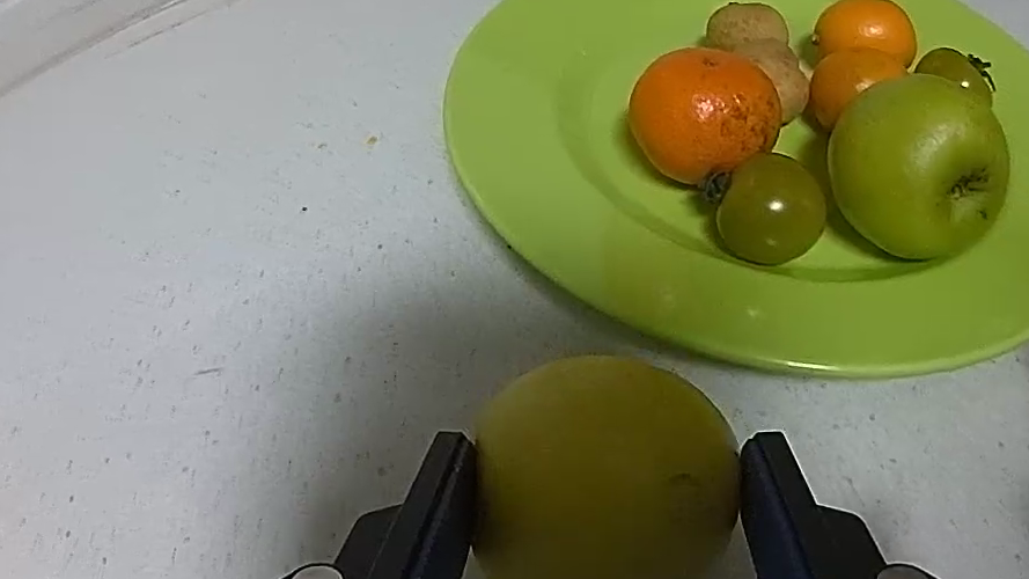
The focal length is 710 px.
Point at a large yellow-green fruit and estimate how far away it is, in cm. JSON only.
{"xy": [605, 461], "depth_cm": 10.1}
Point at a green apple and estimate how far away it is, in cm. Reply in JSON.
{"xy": [914, 153], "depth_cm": 15.8}
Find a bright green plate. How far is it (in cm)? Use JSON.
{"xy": [535, 110], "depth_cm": 21.3}
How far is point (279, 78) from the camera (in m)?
0.26
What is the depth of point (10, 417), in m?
0.15
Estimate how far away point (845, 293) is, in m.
0.17
